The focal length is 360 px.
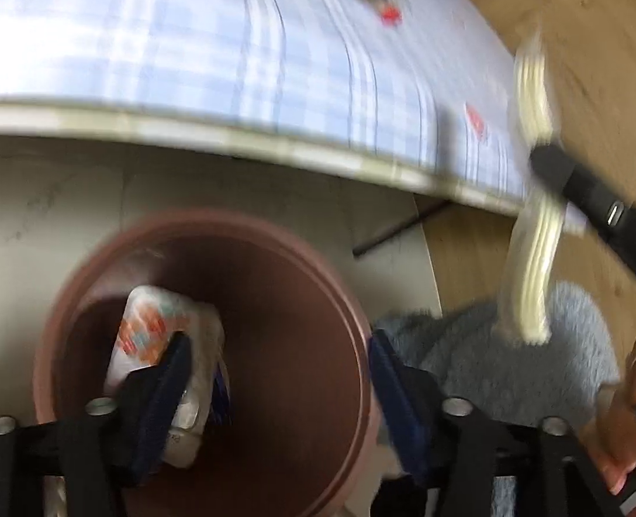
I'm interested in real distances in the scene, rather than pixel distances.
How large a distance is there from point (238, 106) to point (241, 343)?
1.228 ft

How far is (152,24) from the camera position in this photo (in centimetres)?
9.5

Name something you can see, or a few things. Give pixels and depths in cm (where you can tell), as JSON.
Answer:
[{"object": "flowered plastic tray", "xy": [157, 328]}, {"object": "brown round trash bin", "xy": [338, 311], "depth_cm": 30.8}]

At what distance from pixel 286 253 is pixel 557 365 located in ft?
0.817

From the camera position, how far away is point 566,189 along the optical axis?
0.110 meters

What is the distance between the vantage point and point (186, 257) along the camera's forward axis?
0.954 ft

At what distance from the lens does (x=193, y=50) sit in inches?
4.15

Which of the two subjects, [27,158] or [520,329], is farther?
[27,158]

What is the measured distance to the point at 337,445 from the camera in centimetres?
28.8

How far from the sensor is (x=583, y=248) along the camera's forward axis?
63.5 cm

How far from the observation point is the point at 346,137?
0.492 ft

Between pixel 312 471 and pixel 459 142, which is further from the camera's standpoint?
pixel 312 471

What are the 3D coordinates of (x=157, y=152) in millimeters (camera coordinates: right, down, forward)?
(-300, -200, 610)

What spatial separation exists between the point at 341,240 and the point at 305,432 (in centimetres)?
53.1

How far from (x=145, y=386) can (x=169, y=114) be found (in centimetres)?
9.0

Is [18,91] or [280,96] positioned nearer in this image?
[18,91]

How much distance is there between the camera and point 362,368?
30.2cm

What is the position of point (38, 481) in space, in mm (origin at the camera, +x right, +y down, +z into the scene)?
(-57, 49, 48)
